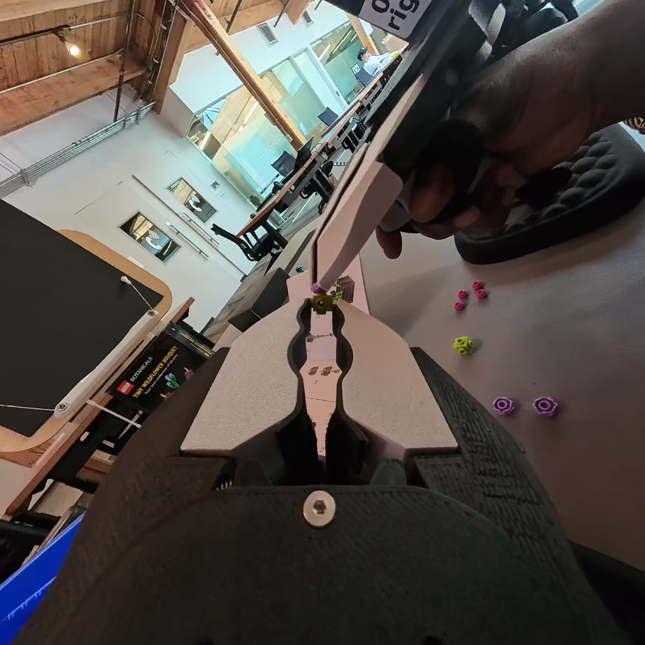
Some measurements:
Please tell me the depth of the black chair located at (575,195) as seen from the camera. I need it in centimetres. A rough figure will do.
19 centimetres
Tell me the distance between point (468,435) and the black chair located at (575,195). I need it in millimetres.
220 millimetres
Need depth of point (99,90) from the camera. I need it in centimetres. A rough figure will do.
374 centimetres
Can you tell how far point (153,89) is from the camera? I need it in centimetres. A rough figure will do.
441 centimetres
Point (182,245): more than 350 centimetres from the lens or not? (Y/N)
Y
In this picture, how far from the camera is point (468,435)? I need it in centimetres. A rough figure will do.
7 centimetres
